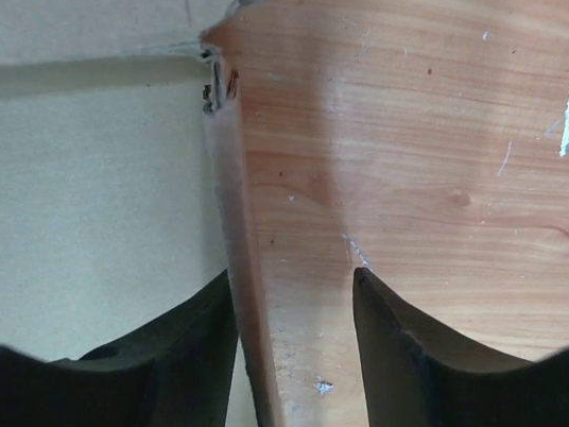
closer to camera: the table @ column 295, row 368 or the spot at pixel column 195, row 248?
the spot at pixel column 195, row 248
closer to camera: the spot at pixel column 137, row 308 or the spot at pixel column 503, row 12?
the spot at pixel column 503, row 12
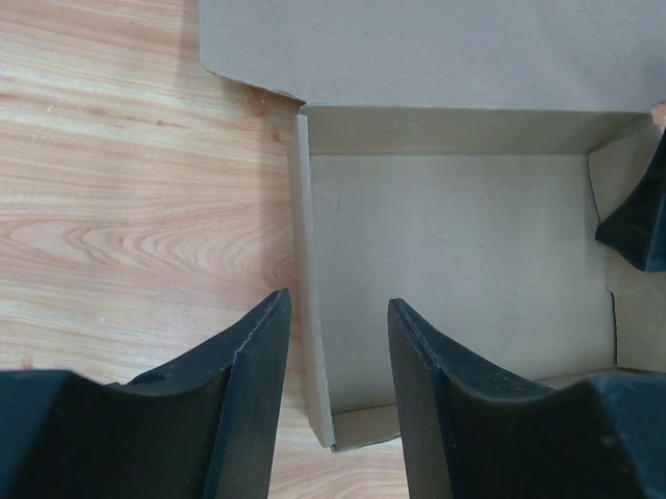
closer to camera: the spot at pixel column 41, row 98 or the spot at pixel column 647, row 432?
the spot at pixel column 647, row 432
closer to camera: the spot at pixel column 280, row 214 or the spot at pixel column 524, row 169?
the spot at pixel column 280, row 214
